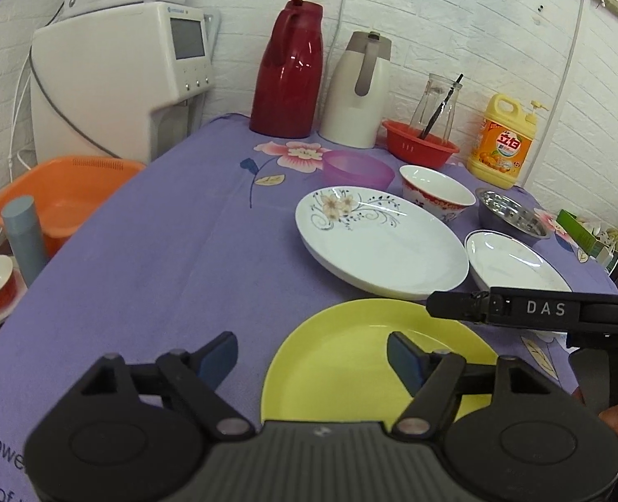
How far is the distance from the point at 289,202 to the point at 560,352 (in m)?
0.362

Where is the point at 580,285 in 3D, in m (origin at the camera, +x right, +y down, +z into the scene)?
(0.456, 0.053, 0.365)

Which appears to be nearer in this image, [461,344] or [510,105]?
[461,344]

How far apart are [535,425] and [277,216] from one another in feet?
1.022

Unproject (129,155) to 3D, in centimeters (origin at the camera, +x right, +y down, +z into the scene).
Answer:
(-39.3, -21.1, 56.7)

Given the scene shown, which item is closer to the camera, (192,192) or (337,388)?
(337,388)

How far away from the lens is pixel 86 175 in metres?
0.555

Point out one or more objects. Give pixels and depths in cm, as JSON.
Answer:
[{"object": "round yellow plastic plate", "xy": [348, 371], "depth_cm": 19.4}]

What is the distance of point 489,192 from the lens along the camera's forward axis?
18.00 inches

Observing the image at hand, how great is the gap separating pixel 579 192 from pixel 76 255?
132.4 centimetres

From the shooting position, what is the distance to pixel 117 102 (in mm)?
492

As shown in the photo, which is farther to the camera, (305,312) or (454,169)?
(454,169)

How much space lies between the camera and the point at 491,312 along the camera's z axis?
0.134 meters

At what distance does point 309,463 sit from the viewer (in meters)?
0.047

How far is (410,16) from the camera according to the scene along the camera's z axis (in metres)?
0.565

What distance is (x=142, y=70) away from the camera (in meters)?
0.457

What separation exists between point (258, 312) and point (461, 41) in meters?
0.809

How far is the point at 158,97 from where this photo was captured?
0.496 metres
